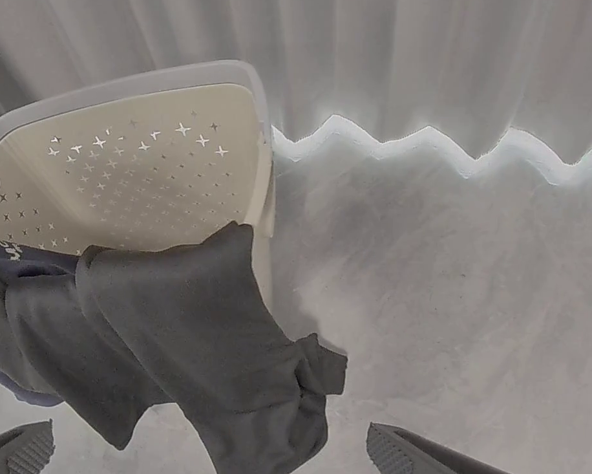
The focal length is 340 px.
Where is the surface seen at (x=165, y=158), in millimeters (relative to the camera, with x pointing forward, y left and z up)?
(426, 173, 109)

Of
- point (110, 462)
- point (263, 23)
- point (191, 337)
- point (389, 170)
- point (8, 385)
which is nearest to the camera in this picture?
point (191, 337)

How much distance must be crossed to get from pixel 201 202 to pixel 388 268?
1.123 ft

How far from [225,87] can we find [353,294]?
0.39 meters

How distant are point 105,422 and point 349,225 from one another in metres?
0.53

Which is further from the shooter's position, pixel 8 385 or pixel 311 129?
pixel 311 129

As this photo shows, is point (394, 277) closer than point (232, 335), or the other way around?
point (232, 335)

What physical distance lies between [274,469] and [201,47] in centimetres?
70.5

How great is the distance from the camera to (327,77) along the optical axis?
0.65m

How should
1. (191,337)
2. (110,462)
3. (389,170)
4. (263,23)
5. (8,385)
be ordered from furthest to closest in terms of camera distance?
(389,170) > (263,23) > (110,462) > (8,385) > (191,337)

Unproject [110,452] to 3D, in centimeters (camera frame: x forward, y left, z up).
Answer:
(41.1, 27.5, -34.6)

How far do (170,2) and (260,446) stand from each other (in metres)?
0.70

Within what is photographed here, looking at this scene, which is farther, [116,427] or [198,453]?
[198,453]

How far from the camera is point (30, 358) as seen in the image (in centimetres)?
22.2

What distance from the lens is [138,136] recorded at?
390 millimetres

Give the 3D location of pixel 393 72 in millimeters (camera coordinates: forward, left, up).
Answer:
(601, -191, 301)

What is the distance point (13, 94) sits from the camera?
568 mm

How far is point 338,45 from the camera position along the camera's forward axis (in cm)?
58.7

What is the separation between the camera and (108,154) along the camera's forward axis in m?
0.41

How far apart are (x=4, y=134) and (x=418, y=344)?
0.69 meters

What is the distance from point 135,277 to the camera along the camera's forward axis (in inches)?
7.32

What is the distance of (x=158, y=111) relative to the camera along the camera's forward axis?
0.36 metres

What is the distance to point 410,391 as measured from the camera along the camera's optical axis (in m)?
0.48
